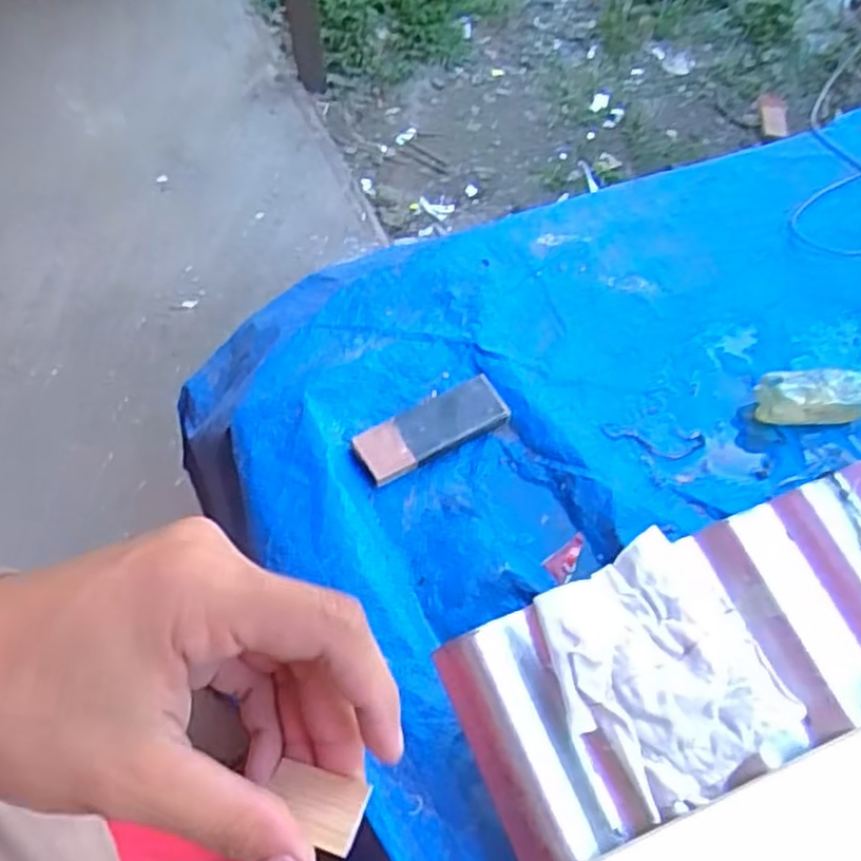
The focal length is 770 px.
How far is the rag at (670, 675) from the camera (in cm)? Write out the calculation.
Edges: (597, 571), (730, 789)
Physical span ≈ 17.7 cm
Apparent span = √((730 - 597)² + (789 - 571)²) = 255 px
Distance = focal length · physical span / apparent span = 770 · 17.7 / 255 = 53.4 cm
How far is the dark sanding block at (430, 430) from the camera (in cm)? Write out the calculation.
Edges: (362, 465), (499, 394)
Physical span ≈ 15.0 cm
Apparent span = √((499 - 362)² + (465 - 394)²) = 154 px
Distance = focal length · physical span / apparent span = 770 · 15.0 / 154 = 75.0 cm
